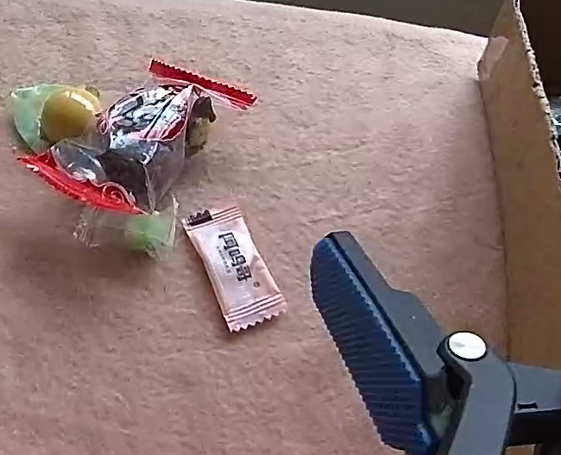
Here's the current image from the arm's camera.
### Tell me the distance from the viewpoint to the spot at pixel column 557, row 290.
15.3 centimeters

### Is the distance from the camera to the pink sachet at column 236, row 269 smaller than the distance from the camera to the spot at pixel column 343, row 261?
nope

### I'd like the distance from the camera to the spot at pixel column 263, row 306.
18.9 centimeters

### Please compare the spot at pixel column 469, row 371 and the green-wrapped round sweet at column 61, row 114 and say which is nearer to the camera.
the spot at pixel column 469, row 371

